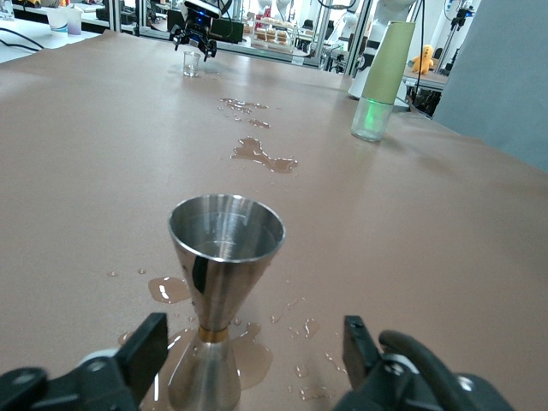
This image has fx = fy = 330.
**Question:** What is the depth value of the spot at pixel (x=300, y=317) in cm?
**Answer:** 26

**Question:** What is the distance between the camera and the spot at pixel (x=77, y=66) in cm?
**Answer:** 83

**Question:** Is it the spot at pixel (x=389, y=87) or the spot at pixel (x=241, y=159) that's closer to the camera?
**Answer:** spot at pixel (x=241, y=159)

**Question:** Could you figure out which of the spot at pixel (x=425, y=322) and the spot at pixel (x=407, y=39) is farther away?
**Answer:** spot at pixel (x=407, y=39)

